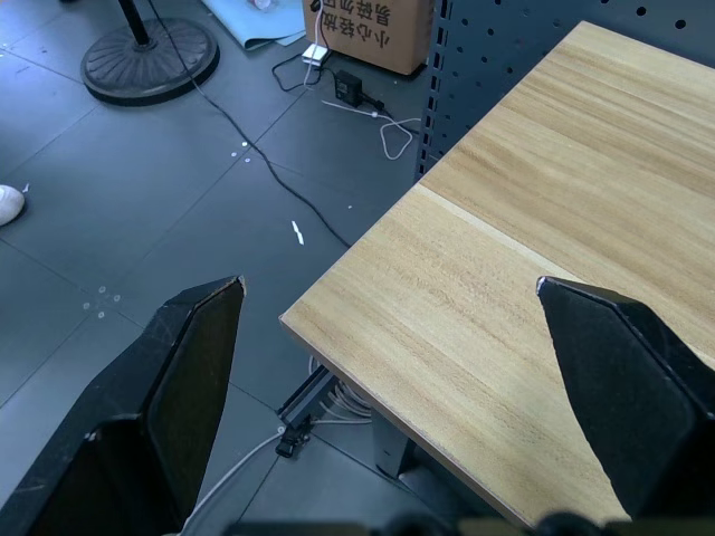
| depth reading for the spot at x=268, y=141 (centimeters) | 114.0 |
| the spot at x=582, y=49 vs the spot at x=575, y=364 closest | spot at x=575, y=364 |
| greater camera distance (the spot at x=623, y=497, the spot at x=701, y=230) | spot at x=701, y=230 |
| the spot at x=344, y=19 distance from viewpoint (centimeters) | 121.5 |
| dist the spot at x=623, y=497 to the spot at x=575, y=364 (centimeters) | 2.5 |
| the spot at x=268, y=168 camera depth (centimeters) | 108.7 |
